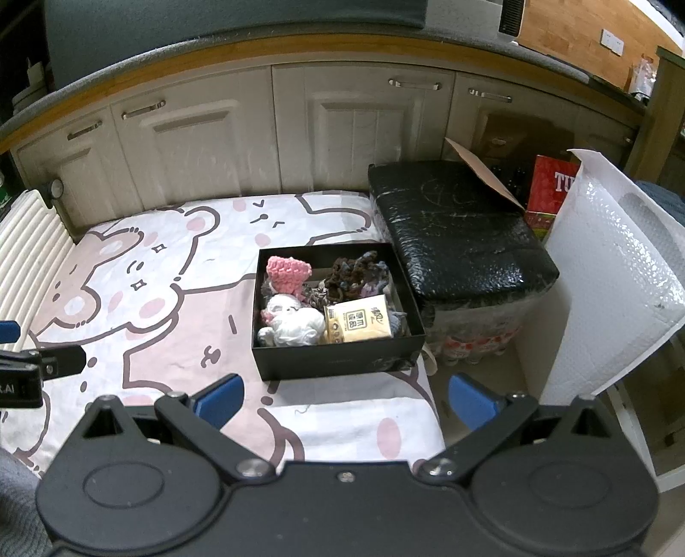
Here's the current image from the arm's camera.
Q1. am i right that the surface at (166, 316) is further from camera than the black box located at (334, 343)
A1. yes

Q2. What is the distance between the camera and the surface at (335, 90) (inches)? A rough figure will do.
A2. ~20 inches

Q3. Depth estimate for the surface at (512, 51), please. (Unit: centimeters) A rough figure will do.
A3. ~42 centimeters

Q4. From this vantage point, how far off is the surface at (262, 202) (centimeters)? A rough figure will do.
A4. ~65 centimeters

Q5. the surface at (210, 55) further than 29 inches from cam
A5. no

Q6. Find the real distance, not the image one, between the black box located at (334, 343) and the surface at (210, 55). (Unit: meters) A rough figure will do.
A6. ~0.52 meters

